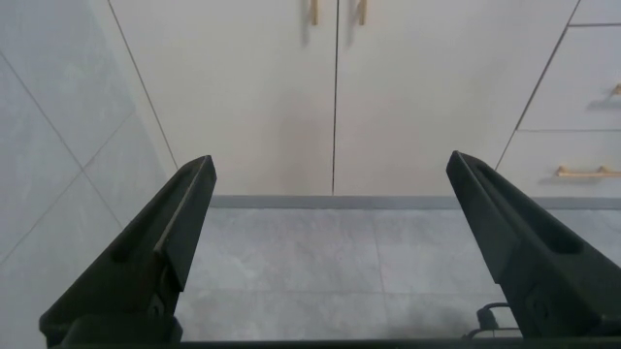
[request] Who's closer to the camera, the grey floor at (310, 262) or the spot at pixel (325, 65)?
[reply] The spot at pixel (325, 65).
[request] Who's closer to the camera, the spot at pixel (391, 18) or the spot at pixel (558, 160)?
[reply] The spot at pixel (391, 18).
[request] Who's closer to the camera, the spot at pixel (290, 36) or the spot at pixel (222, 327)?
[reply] The spot at pixel (290, 36).
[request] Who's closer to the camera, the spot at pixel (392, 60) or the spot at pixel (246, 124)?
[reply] The spot at pixel (392, 60).
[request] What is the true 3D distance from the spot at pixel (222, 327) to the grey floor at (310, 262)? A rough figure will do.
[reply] Around 272 millimetres.
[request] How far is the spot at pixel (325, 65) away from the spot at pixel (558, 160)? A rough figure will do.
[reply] Around 636 millimetres.
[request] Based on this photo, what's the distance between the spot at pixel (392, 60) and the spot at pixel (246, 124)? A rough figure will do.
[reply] Around 338 millimetres.
